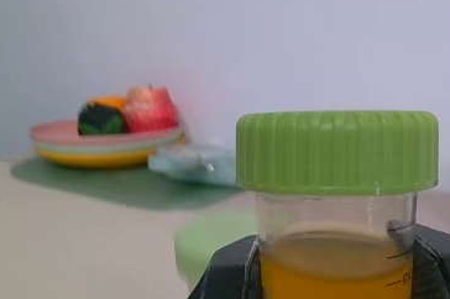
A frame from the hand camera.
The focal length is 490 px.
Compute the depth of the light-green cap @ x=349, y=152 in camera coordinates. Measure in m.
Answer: 0.070 m.
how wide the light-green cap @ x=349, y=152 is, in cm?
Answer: 1.2 cm.
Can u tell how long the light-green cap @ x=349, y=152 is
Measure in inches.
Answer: 1.2 in.
